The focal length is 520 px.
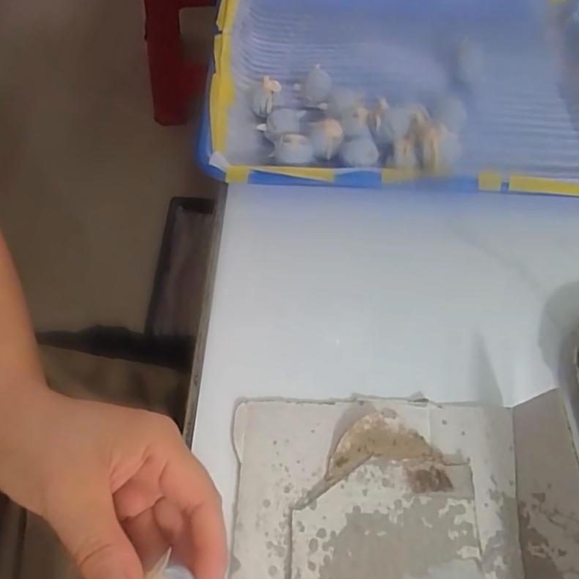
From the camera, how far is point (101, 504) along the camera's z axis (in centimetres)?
21.5

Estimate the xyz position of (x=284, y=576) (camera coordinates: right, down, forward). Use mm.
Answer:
(-3, 150, 265)

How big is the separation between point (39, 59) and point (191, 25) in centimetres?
77.0

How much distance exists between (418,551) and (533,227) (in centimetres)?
23.3

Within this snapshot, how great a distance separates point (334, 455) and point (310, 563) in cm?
5.7

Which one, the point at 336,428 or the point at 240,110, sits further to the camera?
the point at 240,110

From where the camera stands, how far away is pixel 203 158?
36.6 centimetres

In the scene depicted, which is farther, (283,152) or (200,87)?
(200,87)

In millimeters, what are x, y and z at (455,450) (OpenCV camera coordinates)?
(97, 94, 298)

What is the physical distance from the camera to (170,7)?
60.74 inches

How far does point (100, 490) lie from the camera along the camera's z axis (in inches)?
8.57

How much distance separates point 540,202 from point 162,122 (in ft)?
5.220

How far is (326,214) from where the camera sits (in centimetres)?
39.7

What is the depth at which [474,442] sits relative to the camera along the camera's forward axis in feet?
0.981

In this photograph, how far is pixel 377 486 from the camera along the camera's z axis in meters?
0.285

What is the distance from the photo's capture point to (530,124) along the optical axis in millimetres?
422

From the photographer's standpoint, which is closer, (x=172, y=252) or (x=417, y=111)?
(x=417, y=111)

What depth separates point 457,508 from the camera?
0.918 feet

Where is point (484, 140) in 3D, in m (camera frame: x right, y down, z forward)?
(0.155, -0.118, 0.410)

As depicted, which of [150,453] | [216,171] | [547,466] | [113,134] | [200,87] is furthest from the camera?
[113,134]

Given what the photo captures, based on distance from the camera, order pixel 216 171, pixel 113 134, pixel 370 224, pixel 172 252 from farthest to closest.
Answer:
pixel 113 134
pixel 172 252
pixel 370 224
pixel 216 171

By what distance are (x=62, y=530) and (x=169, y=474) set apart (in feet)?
0.152

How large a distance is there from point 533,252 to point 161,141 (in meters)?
1.553
